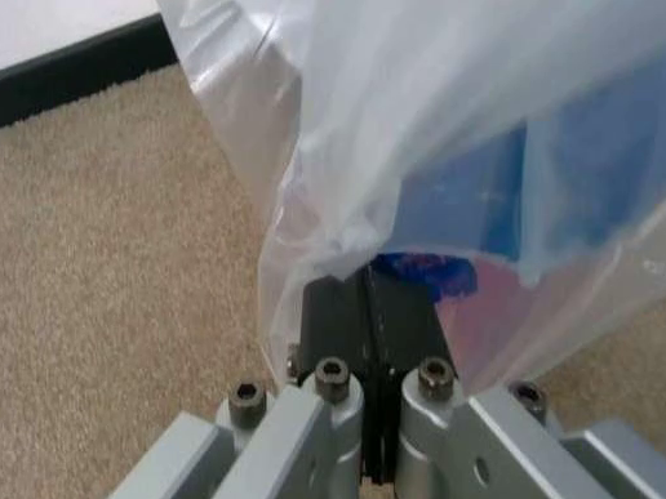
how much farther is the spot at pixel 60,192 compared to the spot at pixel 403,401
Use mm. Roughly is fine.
Compared with the spot at pixel 403,401, the spot at pixel 60,192 is farther from the lens by 347 mm.
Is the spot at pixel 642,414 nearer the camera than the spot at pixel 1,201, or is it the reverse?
Between the spot at pixel 642,414 and the spot at pixel 1,201, the one that comes first in depth is the spot at pixel 642,414.
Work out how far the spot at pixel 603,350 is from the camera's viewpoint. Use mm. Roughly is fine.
The spot at pixel 603,350 appears at a camera distance of 332 mm.
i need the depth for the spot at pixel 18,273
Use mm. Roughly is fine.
Along the camera's viewing axis, the spot at pixel 18,273 is 399 mm out.
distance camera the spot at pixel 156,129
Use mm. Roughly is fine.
The z-distance from the camera to the spot at pixel 156,129 is 465 mm.
